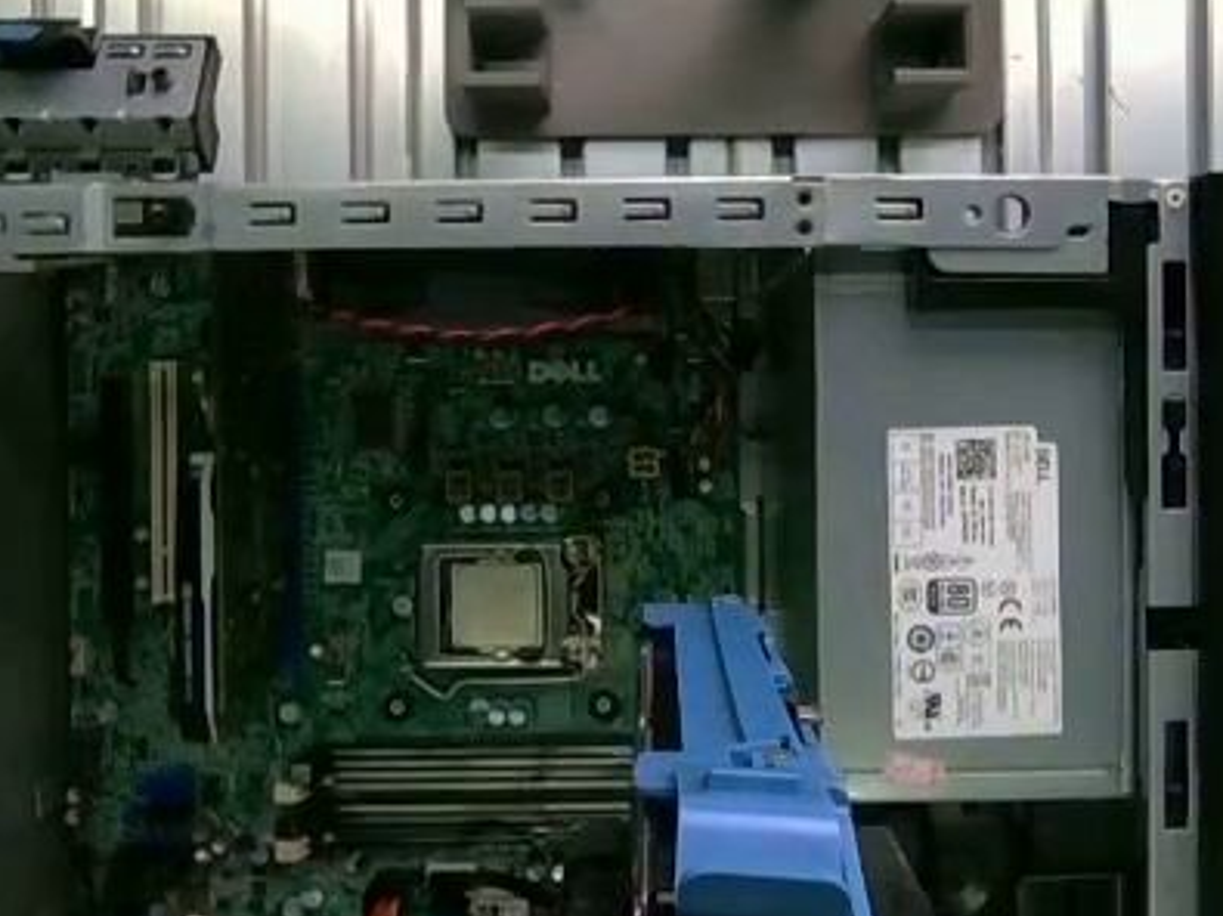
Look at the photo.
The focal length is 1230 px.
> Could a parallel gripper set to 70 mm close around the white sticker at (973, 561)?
Yes
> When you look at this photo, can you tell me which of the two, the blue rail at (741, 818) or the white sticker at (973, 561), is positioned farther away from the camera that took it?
The white sticker, I'd say.
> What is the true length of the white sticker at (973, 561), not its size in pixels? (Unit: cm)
I'd put the white sticker at (973, 561) at 8 cm.
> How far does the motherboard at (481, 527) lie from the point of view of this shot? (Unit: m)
Around 0.44 m.
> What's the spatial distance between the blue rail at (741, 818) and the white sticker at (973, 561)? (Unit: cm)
Around 19 cm, point to point.
